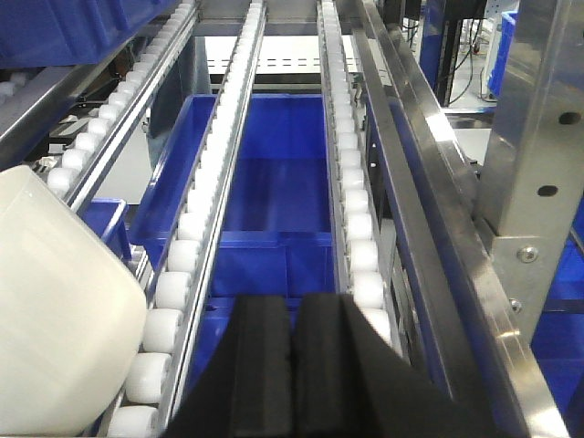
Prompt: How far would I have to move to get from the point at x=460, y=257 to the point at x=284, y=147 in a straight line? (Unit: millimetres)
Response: 897 mm.

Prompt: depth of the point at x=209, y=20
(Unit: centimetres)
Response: 102.0 cm.

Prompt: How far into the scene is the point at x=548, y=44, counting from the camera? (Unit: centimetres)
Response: 25.4 cm.

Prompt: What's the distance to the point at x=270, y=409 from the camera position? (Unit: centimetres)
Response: 7.5 cm.

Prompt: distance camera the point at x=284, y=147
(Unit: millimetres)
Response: 1196 mm.

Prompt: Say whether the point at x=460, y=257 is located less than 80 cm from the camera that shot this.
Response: Yes.

